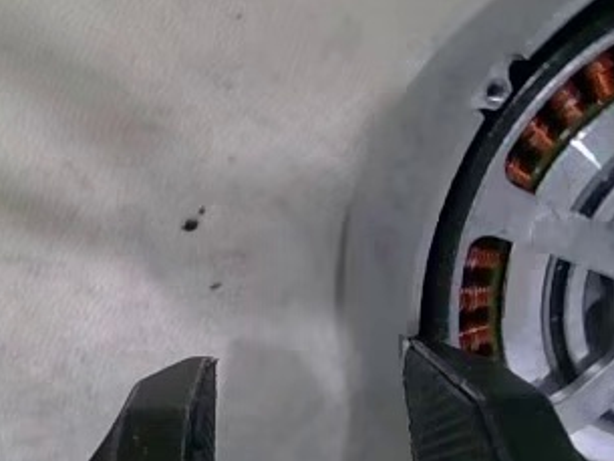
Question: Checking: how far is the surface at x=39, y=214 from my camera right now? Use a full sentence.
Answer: The picture puts the surface at x=39, y=214 at a depth of 10.8 centimeters.

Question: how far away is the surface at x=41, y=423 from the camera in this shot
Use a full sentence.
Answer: From the viewpoint of this photo, the surface at x=41, y=423 is 11.3 centimeters away.

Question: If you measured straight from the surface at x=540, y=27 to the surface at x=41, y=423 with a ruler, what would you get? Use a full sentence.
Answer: From the surface at x=540, y=27 to the surface at x=41, y=423 it is 9.2 centimeters.

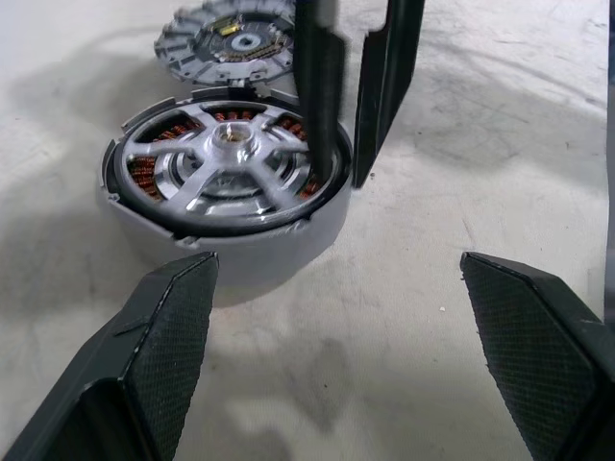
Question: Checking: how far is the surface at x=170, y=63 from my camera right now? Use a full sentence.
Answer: The picture puts the surface at x=170, y=63 at a depth of 19.9 centimeters.

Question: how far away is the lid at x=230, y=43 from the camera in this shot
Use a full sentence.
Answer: From the viewpoint of this photo, the lid at x=230, y=43 is 20.6 centimeters away.

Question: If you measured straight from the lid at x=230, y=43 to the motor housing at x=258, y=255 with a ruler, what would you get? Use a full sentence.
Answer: From the lid at x=230, y=43 to the motor housing at x=258, y=255 it is 13.7 centimeters.

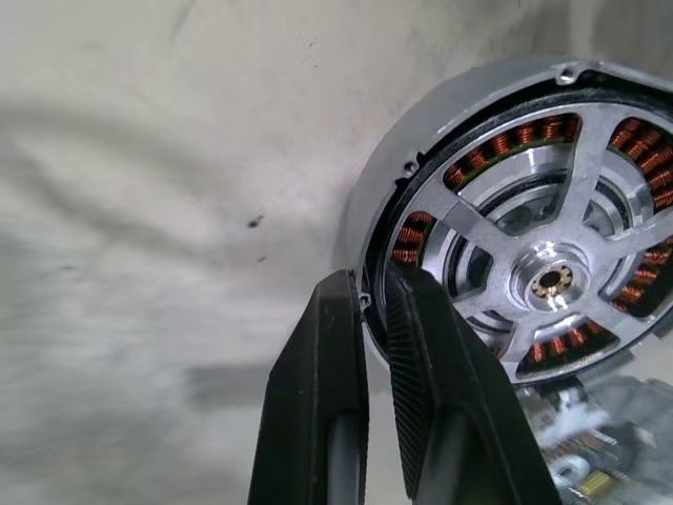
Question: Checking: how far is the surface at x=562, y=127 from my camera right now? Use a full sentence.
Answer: The picture puts the surface at x=562, y=127 at a depth of 9.2 centimeters.

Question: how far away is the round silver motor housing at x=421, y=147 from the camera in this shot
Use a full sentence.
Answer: From the viewpoint of this photo, the round silver motor housing at x=421, y=147 is 9.2 centimeters away.

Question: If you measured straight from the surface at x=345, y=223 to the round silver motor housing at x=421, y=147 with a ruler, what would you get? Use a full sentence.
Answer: From the surface at x=345, y=223 to the round silver motor housing at x=421, y=147 it is 3.4 centimeters.

